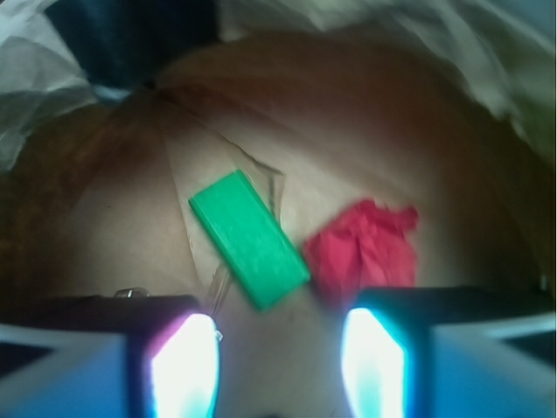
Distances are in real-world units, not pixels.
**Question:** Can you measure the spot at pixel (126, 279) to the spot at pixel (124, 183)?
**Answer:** 0.048 metres

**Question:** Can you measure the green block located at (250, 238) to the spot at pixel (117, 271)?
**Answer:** 0.068 metres

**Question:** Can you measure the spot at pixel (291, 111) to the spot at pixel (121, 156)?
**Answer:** 0.090 metres

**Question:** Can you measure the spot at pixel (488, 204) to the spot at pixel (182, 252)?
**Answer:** 0.161 metres

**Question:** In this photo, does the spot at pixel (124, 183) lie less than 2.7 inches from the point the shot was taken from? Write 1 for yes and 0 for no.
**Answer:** 0

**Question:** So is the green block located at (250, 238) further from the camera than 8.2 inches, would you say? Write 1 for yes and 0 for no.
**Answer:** 0

